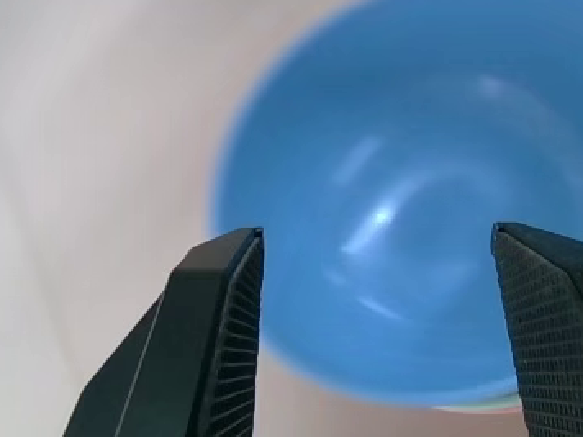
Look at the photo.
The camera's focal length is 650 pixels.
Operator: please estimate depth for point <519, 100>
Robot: 21 cm
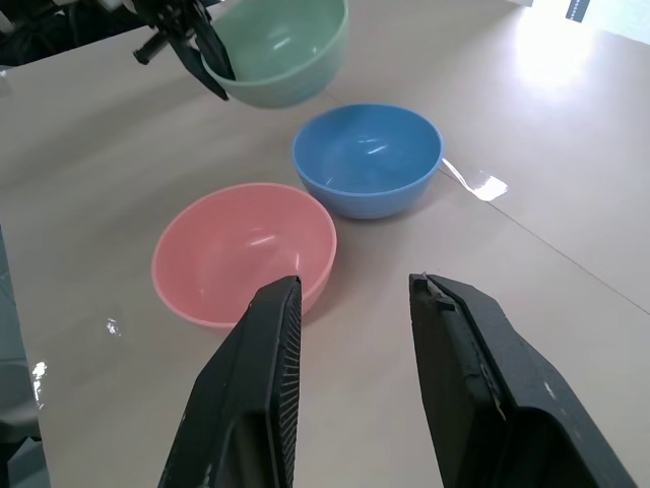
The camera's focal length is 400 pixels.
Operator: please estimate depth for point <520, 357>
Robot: 6 cm
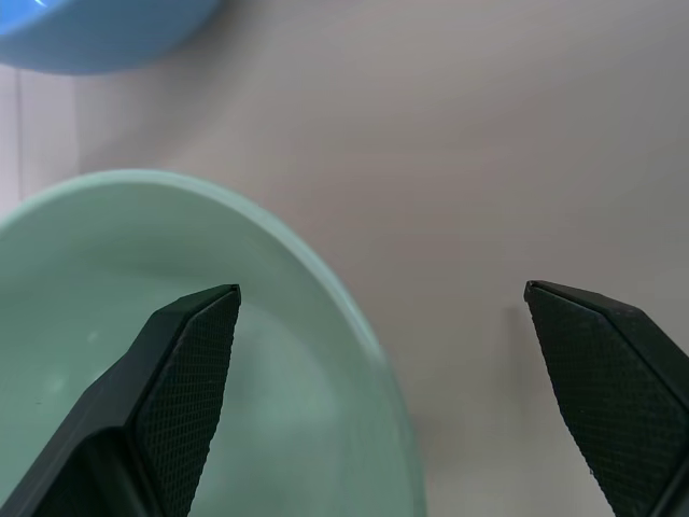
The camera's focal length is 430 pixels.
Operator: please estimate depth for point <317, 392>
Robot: 12 cm
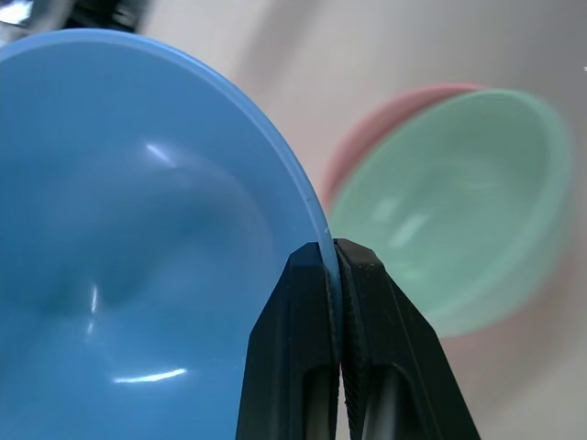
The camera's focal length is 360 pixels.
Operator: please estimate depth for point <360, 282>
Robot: 7 cm
